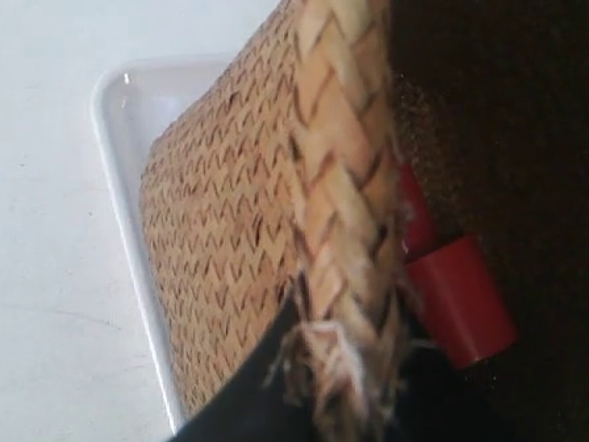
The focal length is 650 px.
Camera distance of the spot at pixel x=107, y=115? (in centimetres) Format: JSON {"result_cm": 35.9}
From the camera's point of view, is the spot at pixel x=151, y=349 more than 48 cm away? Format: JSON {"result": false}
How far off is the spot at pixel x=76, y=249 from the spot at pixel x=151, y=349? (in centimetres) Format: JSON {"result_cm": 6.3}
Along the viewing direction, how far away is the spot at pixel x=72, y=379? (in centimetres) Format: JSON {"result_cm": 32.2}
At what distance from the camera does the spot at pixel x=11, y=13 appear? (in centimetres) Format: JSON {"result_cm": 36.0}
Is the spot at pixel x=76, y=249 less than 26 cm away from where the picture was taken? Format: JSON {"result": false}
